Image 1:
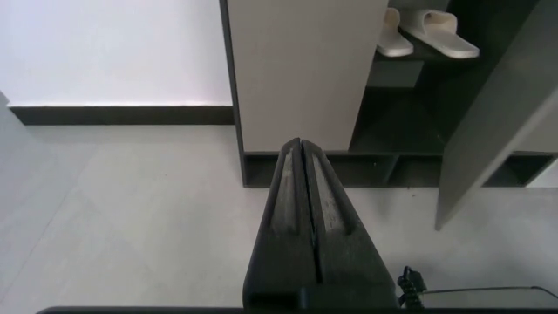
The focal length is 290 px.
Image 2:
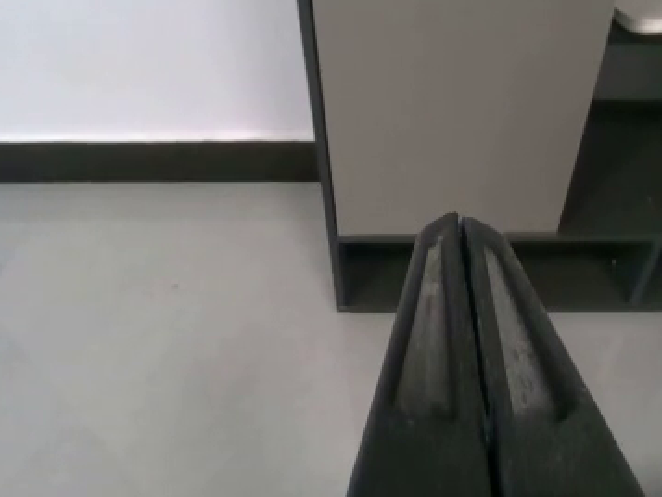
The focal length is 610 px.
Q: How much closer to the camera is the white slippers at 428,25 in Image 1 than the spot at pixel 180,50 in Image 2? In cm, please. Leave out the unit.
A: 22.9
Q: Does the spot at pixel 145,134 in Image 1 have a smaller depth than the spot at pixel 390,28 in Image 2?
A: No.
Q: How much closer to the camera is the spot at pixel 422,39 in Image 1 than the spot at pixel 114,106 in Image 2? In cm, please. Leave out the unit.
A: 31.2
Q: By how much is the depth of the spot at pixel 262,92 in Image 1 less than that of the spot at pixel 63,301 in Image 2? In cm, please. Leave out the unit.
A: 32.8
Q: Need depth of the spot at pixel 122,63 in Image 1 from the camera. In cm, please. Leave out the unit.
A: 84.2
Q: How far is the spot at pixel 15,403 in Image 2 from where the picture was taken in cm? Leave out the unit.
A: 80.3
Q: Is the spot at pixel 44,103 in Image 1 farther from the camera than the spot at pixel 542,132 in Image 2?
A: Yes.
